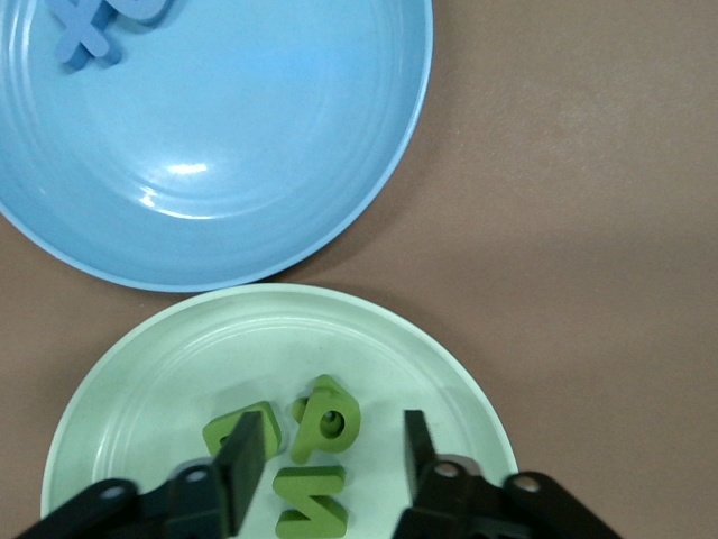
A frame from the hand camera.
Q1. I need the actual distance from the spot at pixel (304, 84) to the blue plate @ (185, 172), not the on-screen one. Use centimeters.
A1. Roughly 6.7cm.

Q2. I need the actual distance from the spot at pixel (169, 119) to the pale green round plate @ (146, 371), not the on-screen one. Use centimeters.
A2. Roughly 11.4cm.

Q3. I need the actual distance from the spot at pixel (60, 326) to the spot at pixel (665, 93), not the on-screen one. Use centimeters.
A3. Roughly 29.9cm.

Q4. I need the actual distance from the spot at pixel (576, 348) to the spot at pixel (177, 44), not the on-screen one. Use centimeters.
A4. Roughly 22.8cm.

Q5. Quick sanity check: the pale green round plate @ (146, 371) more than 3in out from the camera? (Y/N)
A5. Y.

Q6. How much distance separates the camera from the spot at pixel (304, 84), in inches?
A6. Roughly 7.6in.

